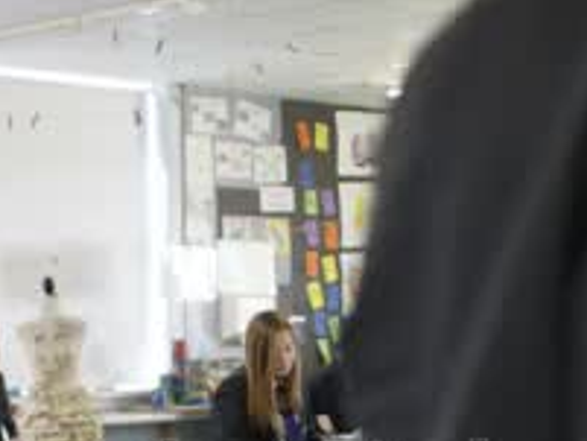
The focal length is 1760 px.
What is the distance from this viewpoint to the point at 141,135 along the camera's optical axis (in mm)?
10943

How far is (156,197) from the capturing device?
36.1ft

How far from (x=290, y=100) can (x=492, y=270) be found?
34.9 feet

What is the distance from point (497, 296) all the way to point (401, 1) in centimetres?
750

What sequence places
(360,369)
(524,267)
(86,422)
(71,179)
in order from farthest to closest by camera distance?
(71,179) → (86,422) → (360,369) → (524,267)

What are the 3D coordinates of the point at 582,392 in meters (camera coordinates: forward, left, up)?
(0.77, -0.13, -0.08)

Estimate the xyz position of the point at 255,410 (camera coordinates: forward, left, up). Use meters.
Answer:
(6.68, 0.14, -0.72)

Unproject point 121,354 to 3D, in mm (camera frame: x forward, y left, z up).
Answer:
(10736, 1042, -816)

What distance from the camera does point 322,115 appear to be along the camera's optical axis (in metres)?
11.6

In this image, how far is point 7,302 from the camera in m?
10.0

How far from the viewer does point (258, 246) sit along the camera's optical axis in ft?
36.5

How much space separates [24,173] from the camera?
10.2 meters

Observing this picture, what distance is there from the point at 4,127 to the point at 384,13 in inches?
105

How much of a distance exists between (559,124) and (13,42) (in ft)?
28.3

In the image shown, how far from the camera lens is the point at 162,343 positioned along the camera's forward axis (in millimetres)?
10998

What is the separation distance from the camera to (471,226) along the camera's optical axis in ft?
2.73

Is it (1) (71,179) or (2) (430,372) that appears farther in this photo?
(1) (71,179)

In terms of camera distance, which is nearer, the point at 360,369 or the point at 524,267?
the point at 524,267

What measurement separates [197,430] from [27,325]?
2.83 metres

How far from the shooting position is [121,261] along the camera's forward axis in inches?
424

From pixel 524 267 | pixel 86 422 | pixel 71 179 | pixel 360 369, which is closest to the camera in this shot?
pixel 524 267

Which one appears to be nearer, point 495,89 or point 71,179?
point 495,89

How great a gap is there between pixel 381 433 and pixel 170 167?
10.1 meters
